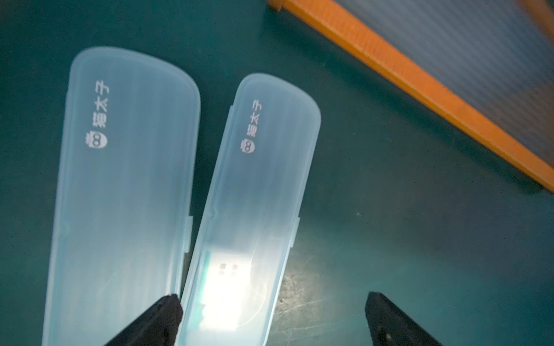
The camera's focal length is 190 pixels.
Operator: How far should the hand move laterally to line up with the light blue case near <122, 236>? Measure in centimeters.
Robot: 10.7 left
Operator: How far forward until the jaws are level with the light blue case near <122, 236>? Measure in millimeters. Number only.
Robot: 45
